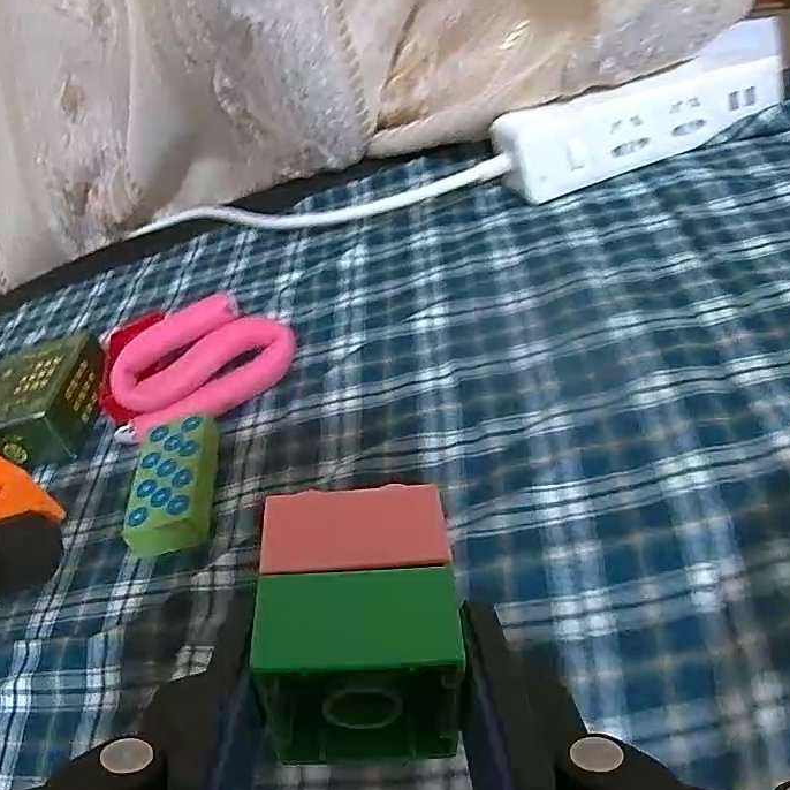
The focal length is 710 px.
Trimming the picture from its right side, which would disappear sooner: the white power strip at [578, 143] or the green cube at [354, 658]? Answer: the white power strip
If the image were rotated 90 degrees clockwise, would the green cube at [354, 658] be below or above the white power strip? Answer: above
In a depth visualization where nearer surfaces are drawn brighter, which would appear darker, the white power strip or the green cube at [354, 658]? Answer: the white power strip
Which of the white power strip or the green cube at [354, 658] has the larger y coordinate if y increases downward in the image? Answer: the green cube
